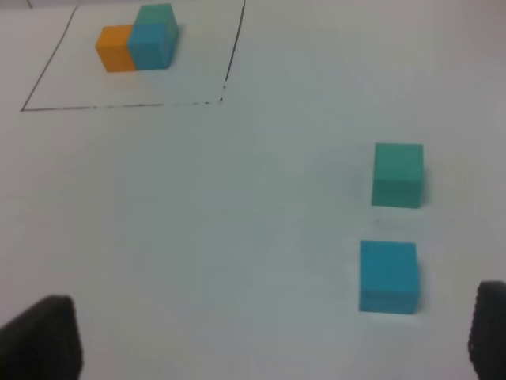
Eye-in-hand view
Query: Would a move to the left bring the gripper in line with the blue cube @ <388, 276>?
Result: no
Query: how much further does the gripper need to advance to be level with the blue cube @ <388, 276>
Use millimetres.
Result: That'd be 197 millimetres.
